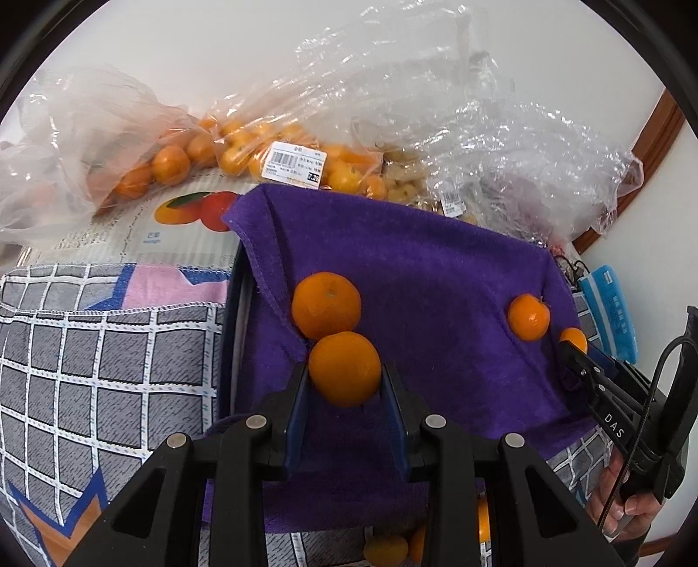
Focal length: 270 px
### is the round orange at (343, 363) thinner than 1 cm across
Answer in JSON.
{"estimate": false}

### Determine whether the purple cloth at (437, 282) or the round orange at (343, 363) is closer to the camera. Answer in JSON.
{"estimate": "round orange"}

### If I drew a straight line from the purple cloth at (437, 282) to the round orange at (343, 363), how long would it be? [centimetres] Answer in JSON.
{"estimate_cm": 13.8}

